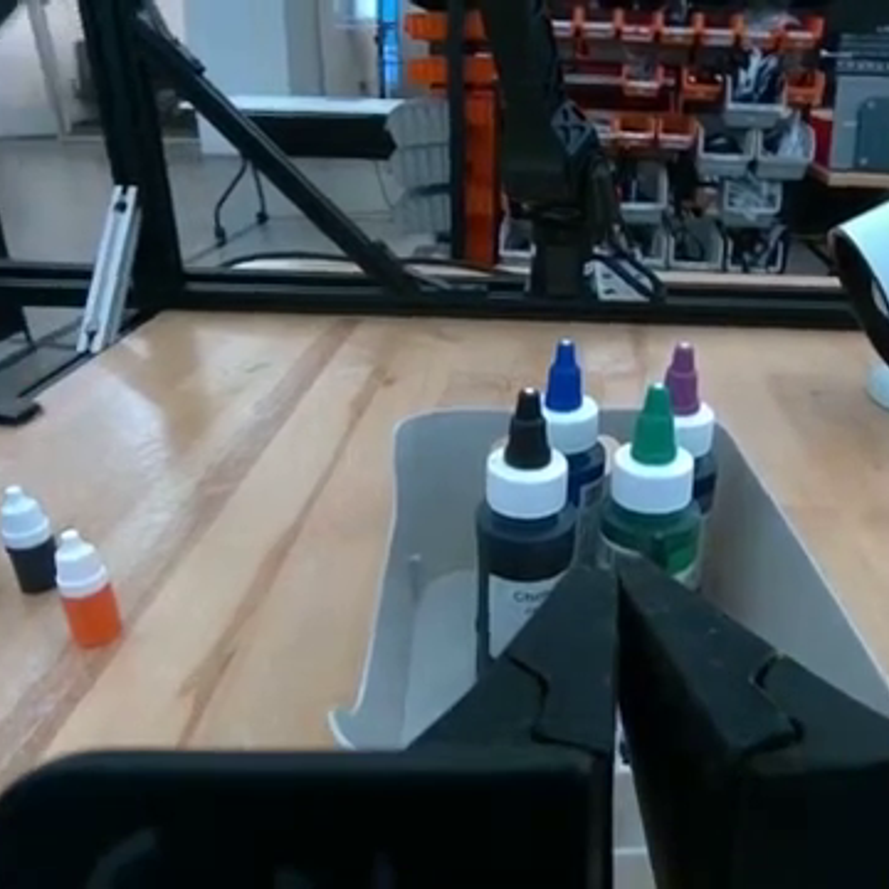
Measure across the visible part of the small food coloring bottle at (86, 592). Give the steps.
Real size ≈ 4.8 cm
Opposite edges: (68, 531), (101, 642)
Size in the image = √((101 − 68)² + (642 − 531)²) = 116 px
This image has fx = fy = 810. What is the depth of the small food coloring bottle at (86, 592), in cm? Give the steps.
Distance = focal length × real size / size in the image = 810 × 4.8 / 116 = 33.5 cm
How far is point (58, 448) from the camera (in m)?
0.48
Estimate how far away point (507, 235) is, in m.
2.38
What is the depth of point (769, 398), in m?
0.56
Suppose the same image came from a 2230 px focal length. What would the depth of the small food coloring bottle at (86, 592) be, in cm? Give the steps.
Distance = focal length × real size / size in the image = 2230 × 4.8 / 116 = 92.3 cm
